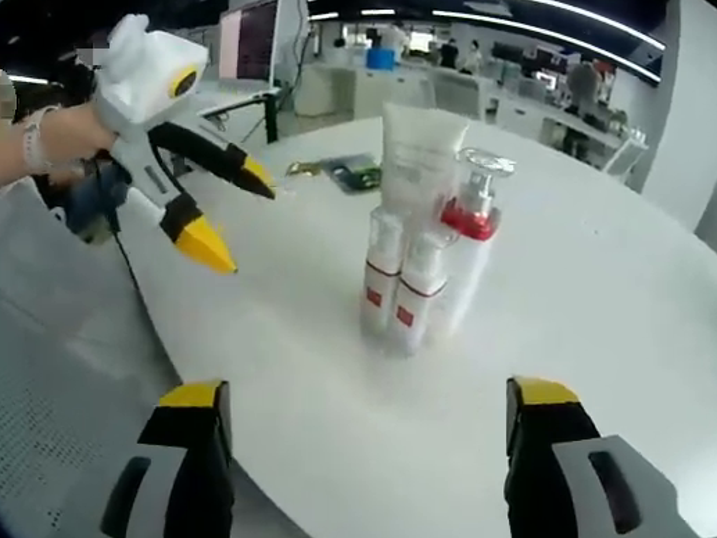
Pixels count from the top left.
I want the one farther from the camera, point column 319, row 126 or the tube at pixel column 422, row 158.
point column 319, row 126
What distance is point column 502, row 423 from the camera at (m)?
0.197m
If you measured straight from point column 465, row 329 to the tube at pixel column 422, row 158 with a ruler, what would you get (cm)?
17.0cm
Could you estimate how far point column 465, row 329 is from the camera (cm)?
27.1cm
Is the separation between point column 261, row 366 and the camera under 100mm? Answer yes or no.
no
